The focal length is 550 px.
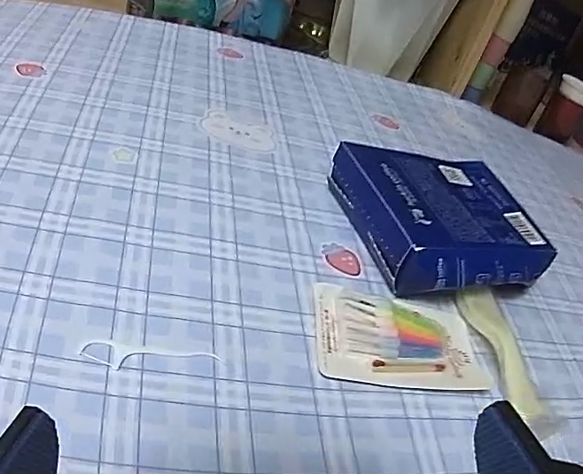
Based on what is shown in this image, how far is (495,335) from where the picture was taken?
0.332 m

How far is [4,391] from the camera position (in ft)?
0.683

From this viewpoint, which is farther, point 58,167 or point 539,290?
point 539,290

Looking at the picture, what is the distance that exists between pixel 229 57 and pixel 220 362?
0.395m

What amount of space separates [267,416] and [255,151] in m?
0.236

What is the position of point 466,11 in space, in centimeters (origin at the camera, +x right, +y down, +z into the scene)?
(24.2, -30.9, 67.6)

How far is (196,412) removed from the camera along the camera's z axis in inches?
9.34

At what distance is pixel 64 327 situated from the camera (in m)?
0.246

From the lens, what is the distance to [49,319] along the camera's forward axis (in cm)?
24.6

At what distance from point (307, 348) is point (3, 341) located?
15.8cm

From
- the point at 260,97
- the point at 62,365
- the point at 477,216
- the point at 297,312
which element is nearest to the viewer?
the point at 62,365

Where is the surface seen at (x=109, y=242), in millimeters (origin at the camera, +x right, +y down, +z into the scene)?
(-104, 3, 300)

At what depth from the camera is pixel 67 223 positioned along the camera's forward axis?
29.8 cm

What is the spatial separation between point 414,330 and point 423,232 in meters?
0.062

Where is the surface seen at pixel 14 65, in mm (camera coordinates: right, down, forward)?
(-240, -153, 417)

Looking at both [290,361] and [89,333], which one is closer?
[89,333]

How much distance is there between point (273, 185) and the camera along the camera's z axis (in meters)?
0.397

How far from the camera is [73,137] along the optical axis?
0.364 metres

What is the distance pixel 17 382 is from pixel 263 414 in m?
0.116

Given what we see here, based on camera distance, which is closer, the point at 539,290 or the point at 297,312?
the point at 297,312

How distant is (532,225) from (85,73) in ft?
1.304

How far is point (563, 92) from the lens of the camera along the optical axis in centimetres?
77.2

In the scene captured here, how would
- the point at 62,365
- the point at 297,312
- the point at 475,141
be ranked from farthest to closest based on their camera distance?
the point at 475,141
the point at 297,312
the point at 62,365
